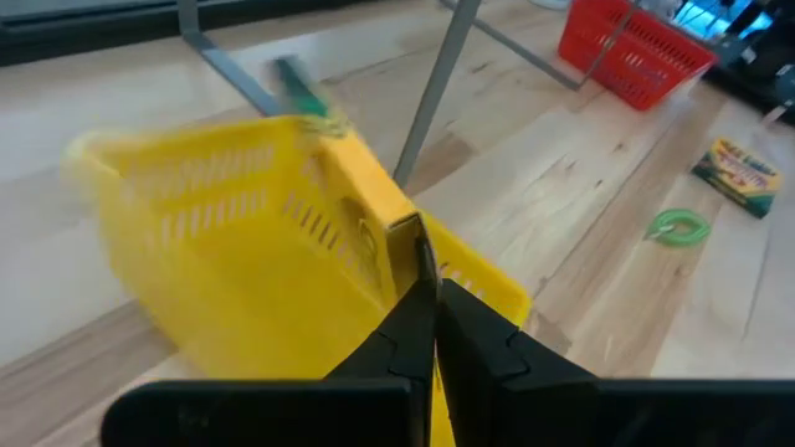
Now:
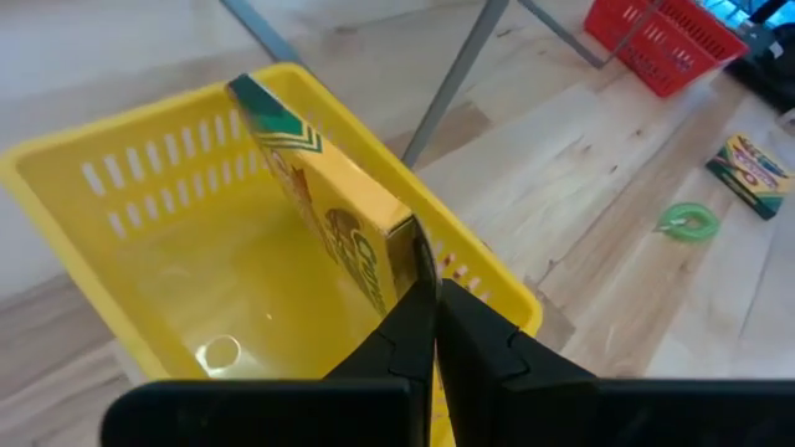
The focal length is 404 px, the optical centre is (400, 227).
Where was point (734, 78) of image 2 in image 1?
[713, 86]
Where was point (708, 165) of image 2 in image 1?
[694, 171]
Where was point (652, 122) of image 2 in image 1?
[633, 135]
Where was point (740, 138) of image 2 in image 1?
[723, 142]
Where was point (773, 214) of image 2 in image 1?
[765, 212]
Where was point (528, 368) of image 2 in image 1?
on the gripper
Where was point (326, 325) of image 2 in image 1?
[324, 357]
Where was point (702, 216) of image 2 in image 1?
[691, 221]
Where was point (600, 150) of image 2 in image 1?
[583, 167]
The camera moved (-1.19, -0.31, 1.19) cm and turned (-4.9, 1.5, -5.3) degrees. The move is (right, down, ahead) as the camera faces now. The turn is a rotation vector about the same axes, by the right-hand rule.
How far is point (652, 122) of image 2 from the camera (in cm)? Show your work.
Same point in image 1: (633, 135)
Lens distortion: small
Corrected for the turn = (633, 135) rotated by (4.9, -1.5, 5.3) degrees = (633, 121)
Shift in x = 633 − 652 = -19 px
Pixels from centre = 633 − 400 = 233 px
Depth = (focal length × move right − pixels from centre × move ahead) ÷ shift = (404 × (-1.19) − 233 × 1.19) ÷ (-19) = (-480.76 − 277.27) ÷ (-19) = -758.03 ÷ (-19) = 39.9 cm
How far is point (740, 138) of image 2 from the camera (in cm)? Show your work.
Same point in image 1: (723, 142)
Lens distortion: small
Corrected for the turn = (723, 142) rotated by (4.9, -1.5, 5.3) degrees = (720, 137)
Shift in x = 720 − 740 = -20 px
Pixels from centre = 720 − 400 = 320 px
Depth = (focal length × move right − pixels from centre × move ahead) ÷ shift = (404 × (-1.19) − 320 × 1.19) ÷ (-20) = (-480.76 − 380.8) ÷ (-20) = -861.56 ÷ (-20) = 43.1 cm
